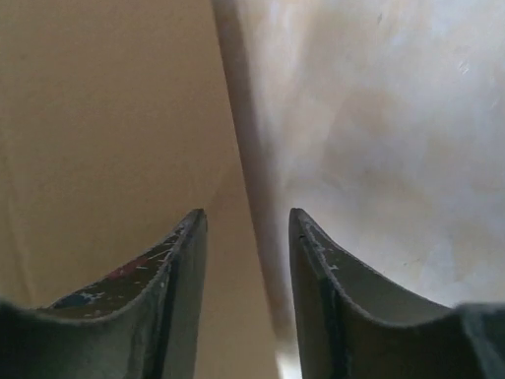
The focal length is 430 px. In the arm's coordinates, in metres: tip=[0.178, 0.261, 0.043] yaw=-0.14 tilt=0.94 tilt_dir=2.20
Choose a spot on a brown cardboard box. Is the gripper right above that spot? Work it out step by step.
Brown cardboard box: pixel (39, 133)
Spot straight below the gripper: (302, 196)
Error right in the image ≈ -0.039 m
Error up in the image ≈ 0.032 m
Image right, in the arm's axes = (cos(yaw), sin(yaw)) = (cos(-0.14), sin(-0.14)) = (0.990, -0.140)
Image up, in the arm's axes = (-sin(yaw), cos(yaw)) = (0.140, 0.990)
Move = error right * image right + error up * image up = -0.039 * (0.990, -0.140) + 0.032 * (0.140, 0.990) = (-0.034, 0.037) m
Goal = tip + move = (0.178, 0.261) + (-0.034, 0.037) = (0.144, 0.298) m
Distance to move = sqrt((-0.034)^2 + 0.037^2) = 0.050 m
Lined up (within 0.02 m)? 0.050 >= 0.02, so no
